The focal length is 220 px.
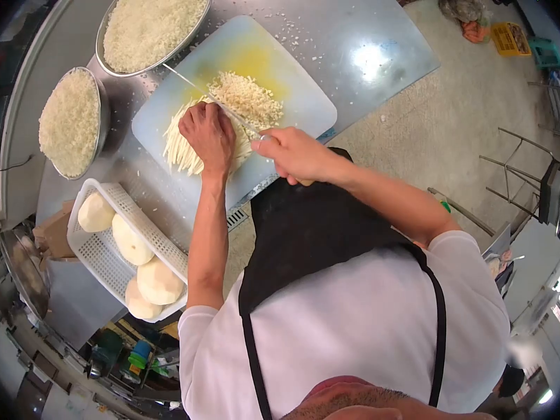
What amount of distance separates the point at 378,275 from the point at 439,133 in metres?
1.797

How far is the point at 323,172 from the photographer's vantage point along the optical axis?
0.282m

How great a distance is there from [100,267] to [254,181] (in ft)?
2.127

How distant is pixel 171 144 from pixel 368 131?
50.19 inches

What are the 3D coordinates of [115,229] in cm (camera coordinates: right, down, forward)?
(-46.1, 5.4, 47.4)

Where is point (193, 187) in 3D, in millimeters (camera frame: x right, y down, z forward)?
(-225, -59, 527)

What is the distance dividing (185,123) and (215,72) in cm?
13.8

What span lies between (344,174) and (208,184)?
0.254 meters

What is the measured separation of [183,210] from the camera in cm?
55.2

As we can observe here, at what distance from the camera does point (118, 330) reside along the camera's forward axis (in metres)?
3.105

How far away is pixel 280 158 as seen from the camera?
0.292 metres

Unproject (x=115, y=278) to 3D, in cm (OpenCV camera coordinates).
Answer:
(-60.1, 24.8, 59.1)

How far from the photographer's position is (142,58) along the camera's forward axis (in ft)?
0.962

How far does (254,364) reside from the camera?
0.168 m

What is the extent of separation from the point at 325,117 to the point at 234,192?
0.867 ft

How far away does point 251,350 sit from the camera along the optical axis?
18.0 centimetres

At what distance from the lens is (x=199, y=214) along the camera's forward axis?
15.86 inches

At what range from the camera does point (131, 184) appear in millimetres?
521
